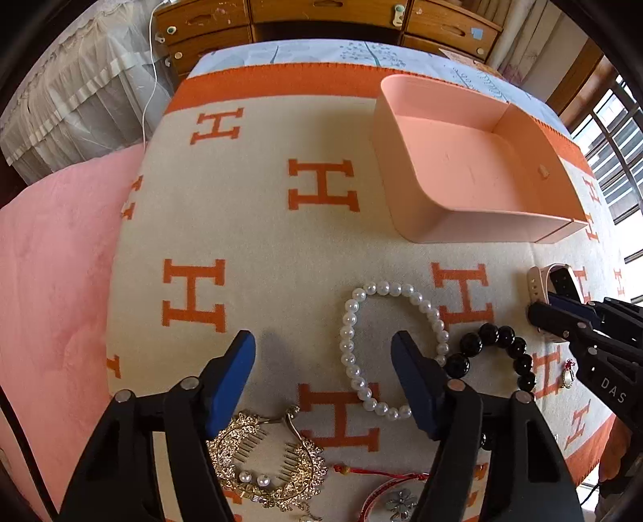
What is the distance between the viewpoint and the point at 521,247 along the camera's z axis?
15.2cm

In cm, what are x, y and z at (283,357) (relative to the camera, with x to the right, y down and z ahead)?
(-2.0, 4.7, 13.0)

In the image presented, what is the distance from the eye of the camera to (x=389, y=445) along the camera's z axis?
116 millimetres

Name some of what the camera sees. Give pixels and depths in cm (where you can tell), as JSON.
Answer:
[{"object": "pearl bracelet", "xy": [392, 349]}, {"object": "gold hair comb", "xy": [265, 461], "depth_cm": 11.2}, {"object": "red cord bangle", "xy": [382, 489]}]

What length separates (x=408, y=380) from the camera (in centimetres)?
9.0

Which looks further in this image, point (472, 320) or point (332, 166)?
point (332, 166)

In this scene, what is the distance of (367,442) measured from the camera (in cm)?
11.7

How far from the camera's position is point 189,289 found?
13.8 centimetres

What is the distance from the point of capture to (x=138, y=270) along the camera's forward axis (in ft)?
0.462

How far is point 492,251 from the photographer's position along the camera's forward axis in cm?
14.9

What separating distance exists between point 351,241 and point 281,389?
0.096 m

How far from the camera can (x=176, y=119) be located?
0.181 meters

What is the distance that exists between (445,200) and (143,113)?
1097mm

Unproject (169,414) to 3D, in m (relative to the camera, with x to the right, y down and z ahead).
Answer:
(-0.046, 0.043, 0.056)

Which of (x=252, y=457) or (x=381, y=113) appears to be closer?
(x=252, y=457)

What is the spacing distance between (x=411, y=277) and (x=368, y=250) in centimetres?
3.1

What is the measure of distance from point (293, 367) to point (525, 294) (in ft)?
0.578
